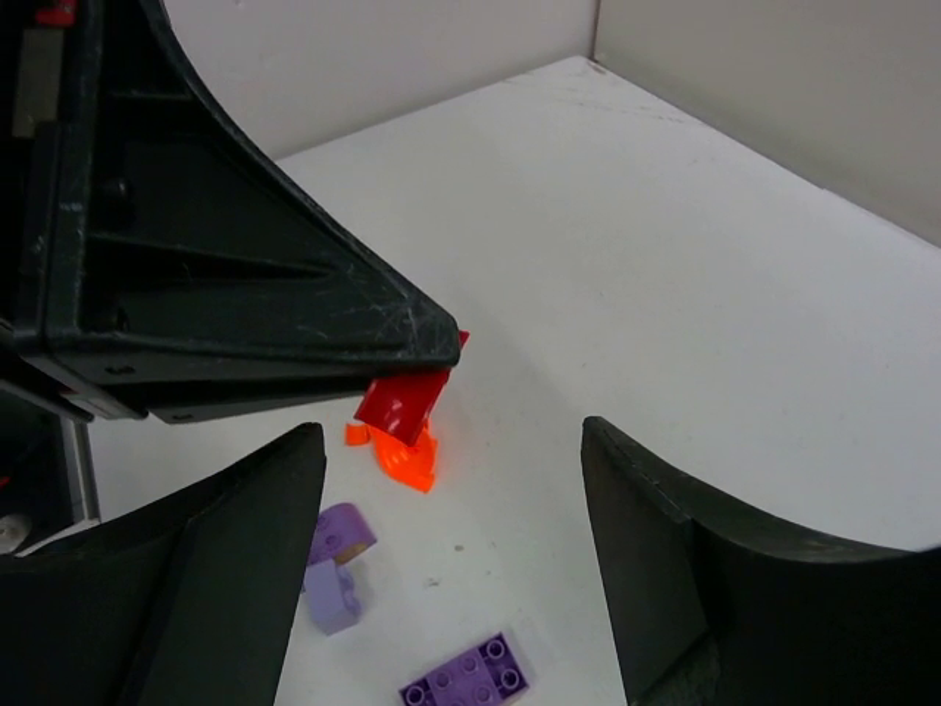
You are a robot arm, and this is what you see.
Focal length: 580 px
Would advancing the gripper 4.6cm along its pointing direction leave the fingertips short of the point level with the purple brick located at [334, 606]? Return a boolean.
false

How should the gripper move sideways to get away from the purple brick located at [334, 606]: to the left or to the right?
right

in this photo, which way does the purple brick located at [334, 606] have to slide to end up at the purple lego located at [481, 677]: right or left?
right

